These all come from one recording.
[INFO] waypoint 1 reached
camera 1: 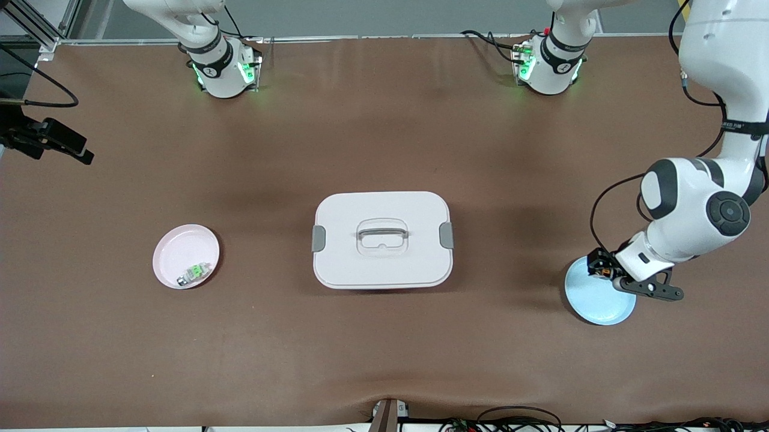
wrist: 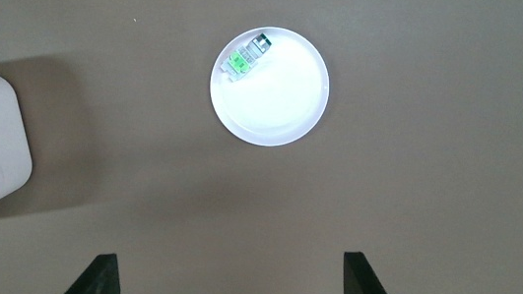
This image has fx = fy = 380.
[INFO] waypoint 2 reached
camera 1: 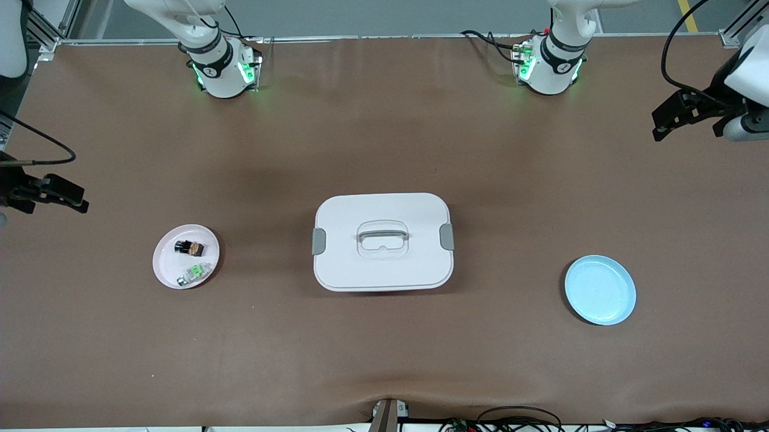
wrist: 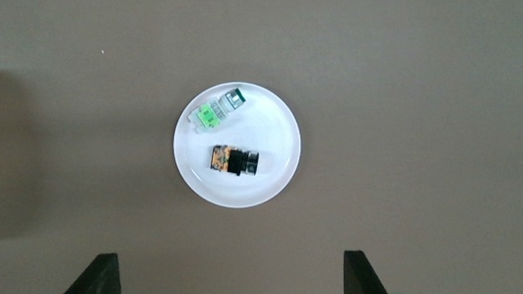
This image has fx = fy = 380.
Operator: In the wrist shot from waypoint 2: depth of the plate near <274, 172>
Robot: 56.9 cm or so.
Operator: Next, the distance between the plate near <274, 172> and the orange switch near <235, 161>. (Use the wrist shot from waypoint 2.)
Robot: About 6.4 cm.
